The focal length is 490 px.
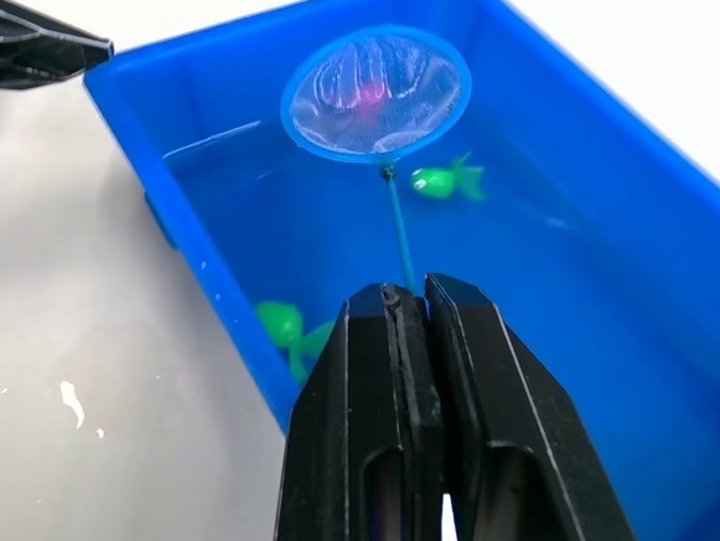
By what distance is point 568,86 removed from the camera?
20.7cm

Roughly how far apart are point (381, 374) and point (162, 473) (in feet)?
0.544

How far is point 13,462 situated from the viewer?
7.65 inches

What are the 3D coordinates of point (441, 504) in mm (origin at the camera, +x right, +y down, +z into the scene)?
(11, 30, 63)

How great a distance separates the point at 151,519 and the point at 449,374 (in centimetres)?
16.9

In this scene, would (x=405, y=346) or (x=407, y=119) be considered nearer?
(x=405, y=346)

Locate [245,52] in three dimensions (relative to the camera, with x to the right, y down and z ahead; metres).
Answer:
(-0.052, -0.099, 0.223)

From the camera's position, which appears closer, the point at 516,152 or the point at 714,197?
the point at 714,197

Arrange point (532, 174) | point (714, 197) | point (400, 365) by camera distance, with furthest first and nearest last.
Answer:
point (532, 174) > point (714, 197) > point (400, 365)

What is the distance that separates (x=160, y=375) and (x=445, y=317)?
0.571 ft

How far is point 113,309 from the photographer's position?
22.6 centimetres

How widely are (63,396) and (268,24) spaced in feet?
0.606

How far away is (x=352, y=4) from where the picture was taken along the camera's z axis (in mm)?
229

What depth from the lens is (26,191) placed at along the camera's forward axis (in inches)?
10.07

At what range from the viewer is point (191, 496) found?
187 millimetres

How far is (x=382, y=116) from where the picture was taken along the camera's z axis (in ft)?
0.620

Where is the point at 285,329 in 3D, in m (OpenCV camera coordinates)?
(-0.031, 0.024, 0.204)

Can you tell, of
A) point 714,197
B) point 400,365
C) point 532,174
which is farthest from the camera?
point 532,174

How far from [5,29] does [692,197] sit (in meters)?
0.272

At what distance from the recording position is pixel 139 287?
231 millimetres

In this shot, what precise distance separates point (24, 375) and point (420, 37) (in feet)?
0.716

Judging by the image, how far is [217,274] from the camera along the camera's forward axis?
160mm

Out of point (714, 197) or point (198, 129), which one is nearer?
point (714, 197)
